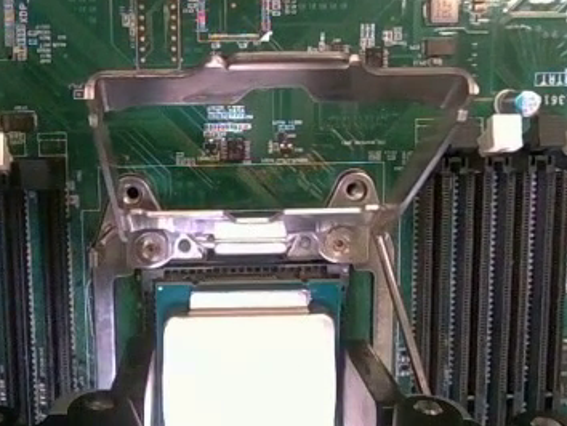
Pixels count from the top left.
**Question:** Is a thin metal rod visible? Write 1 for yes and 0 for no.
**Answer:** 1

